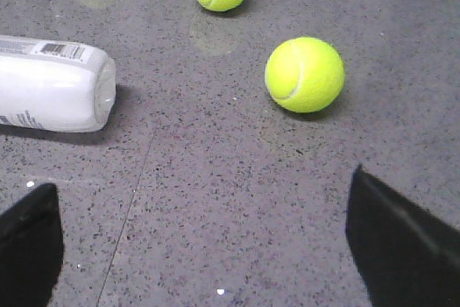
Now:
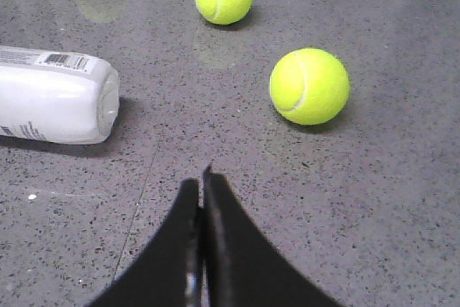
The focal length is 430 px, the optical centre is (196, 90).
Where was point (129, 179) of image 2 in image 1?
[126, 166]
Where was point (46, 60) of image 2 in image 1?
[41, 50]
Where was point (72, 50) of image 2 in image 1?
[67, 37]
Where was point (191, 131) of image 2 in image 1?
[187, 118]
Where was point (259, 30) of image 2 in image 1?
[256, 16]
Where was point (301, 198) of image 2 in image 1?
[296, 185]
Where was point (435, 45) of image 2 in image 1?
[431, 31]
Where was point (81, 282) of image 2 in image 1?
[79, 267]
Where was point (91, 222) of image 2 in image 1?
[89, 208]
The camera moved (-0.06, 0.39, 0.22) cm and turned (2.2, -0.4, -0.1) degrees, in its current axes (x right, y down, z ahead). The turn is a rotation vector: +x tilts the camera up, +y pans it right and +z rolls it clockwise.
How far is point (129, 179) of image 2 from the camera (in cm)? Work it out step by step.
In image 1: (126, 166)
Lens distortion: small
Corrected for the turn = (126, 166) rotated by (-2.2, 0.4, 0.1) degrees = (128, 183)
Parallax in y = 183 - 179 = 4 px, too small to triangulate
Depth ≈ 33.6 cm
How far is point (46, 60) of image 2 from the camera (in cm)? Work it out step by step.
In image 1: (41, 50)
Lens distortion: small
Corrected for the turn = (41, 50) rotated by (-2.2, 0.4, 0.1) degrees = (45, 66)
Parallax in y = 66 - 60 = 6 px, too small to triangulate
Depth ≈ 33.3 cm
